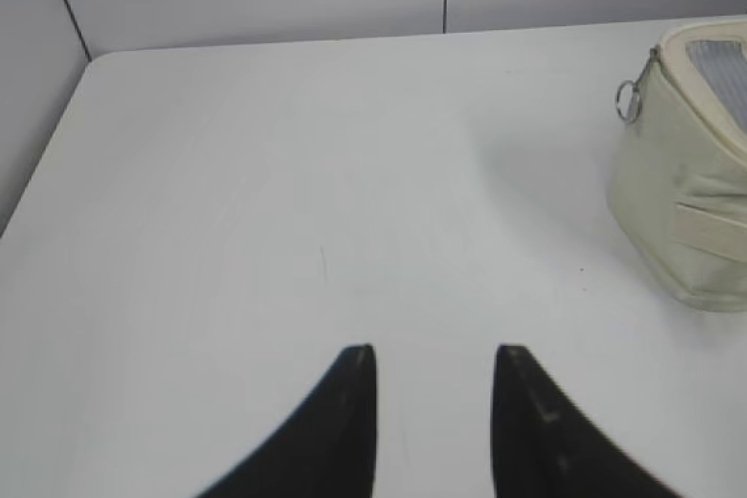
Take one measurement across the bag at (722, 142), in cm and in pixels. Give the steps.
True span ≈ 19.5 cm
Opposite edges: (722, 20), (722, 311)
Apparent span = 311 − 20 = 291 px
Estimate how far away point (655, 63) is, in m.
0.418
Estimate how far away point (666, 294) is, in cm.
46.2
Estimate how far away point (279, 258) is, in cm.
50.3
